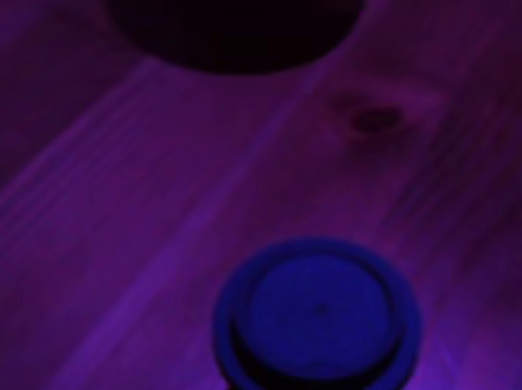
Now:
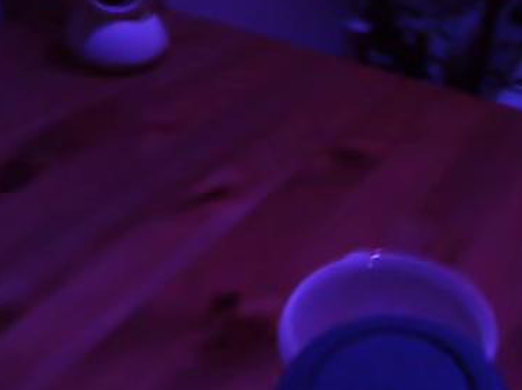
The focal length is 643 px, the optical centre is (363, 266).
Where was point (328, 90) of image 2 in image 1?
out of view
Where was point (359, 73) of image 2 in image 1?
out of view
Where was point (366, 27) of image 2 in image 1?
out of view
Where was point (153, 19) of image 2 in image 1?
out of view
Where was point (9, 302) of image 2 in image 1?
out of view
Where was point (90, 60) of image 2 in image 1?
out of view
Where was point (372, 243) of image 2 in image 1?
out of view
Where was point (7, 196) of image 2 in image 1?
out of view
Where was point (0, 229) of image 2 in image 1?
out of view
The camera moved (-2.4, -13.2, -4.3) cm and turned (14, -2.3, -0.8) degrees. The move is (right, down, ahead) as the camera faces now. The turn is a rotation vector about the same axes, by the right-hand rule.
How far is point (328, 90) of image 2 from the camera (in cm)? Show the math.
Same point in image 1: out of view, so can't triangulate
Estimated depth: about 56.9 cm
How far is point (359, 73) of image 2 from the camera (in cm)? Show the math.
Same point in image 1: out of view, so can't triangulate
Estimated depth: about 60.2 cm
